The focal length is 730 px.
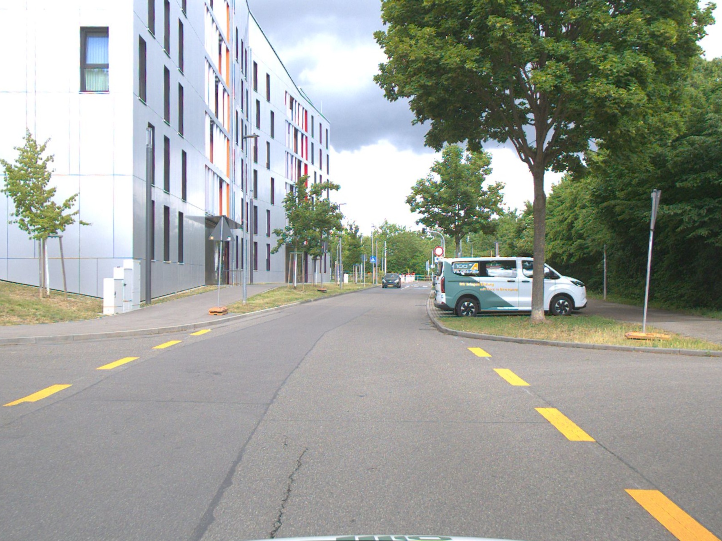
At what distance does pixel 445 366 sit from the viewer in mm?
11537

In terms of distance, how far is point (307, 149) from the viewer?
77023 mm

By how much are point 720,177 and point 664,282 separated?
9817 millimetres

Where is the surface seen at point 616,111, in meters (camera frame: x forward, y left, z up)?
(14.97, -5.24, 3.11)

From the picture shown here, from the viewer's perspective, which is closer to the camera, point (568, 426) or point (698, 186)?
point (568, 426)

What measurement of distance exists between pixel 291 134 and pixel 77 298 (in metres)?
47.6

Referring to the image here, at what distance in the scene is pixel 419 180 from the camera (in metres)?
45.7

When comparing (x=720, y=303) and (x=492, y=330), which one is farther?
(x=720, y=303)

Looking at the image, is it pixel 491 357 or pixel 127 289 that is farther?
pixel 127 289

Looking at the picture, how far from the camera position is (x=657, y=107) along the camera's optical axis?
17613 millimetres

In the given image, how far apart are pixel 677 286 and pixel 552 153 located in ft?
32.8

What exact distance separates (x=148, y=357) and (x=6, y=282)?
1540cm

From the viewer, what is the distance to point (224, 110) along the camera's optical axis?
4526 cm

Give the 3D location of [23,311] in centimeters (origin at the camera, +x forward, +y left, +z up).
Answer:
(1984, 922, -107)

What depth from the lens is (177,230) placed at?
106 ft

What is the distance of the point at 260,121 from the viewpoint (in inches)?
2397

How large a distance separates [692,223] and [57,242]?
820 inches

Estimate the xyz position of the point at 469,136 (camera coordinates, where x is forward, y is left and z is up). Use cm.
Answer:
(1999, -299, 350)

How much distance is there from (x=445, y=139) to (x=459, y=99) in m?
2.69

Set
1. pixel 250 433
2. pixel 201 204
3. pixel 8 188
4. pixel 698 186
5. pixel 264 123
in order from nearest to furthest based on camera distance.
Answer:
pixel 250 433 < pixel 698 186 < pixel 8 188 < pixel 201 204 < pixel 264 123

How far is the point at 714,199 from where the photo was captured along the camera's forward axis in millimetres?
21133

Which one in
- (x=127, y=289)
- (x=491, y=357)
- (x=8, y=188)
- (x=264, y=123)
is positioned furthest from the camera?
(x=264, y=123)

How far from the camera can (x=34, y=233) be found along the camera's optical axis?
22.8m
